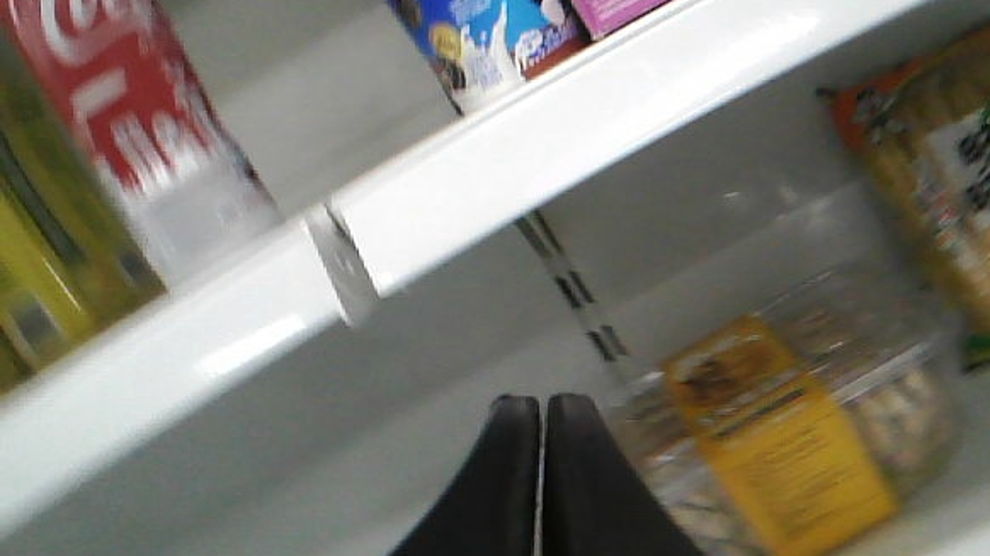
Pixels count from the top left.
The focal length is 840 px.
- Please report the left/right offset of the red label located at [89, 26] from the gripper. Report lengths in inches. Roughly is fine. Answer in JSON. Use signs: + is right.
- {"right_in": -6}
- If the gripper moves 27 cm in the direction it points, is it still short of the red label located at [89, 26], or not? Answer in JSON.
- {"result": false}
